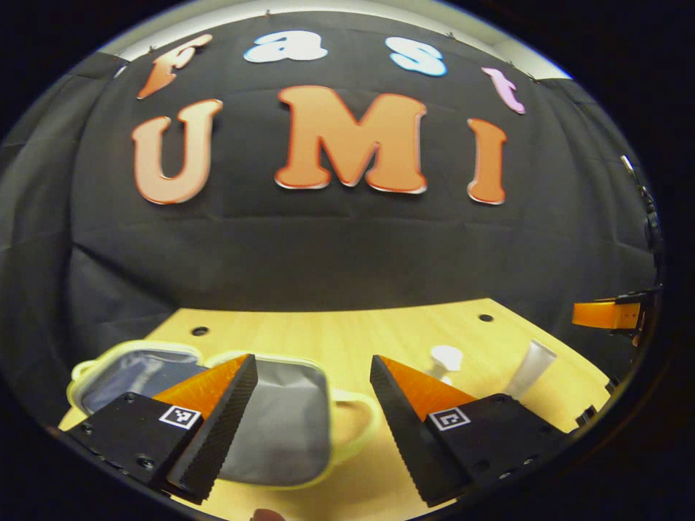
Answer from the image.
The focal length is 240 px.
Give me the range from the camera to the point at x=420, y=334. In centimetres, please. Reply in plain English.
Its depth is about 57.4 cm.

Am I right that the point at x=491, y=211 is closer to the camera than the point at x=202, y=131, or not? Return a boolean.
false

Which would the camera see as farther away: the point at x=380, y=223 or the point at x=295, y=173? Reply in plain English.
The point at x=380, y=223 is the more distant one.

